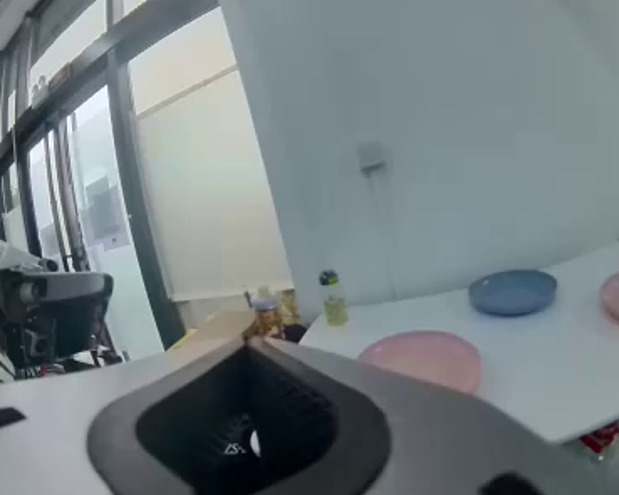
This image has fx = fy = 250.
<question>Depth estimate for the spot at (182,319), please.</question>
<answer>I'd say 145.8 centimeters.</answer>
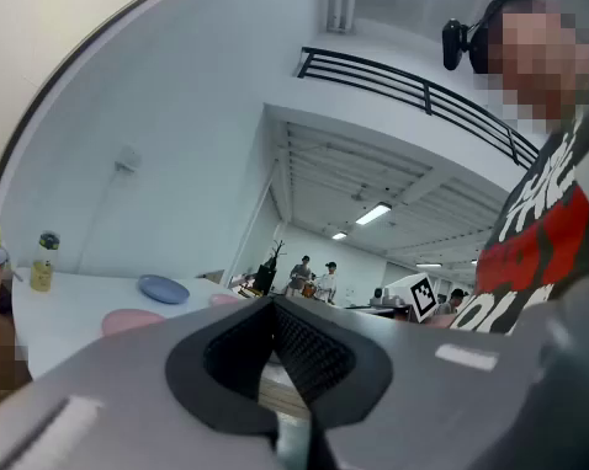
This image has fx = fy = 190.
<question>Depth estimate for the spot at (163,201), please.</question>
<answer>I'd say 80.5 centimeters.</answer>
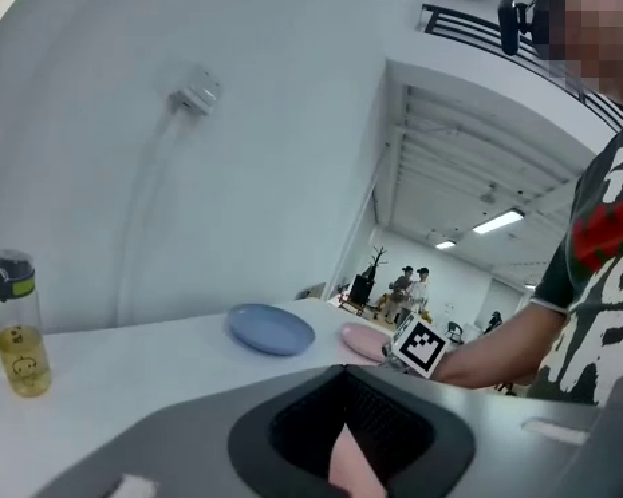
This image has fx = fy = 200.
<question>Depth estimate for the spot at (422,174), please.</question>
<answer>I'd say 258.2 centimeters.</answer>
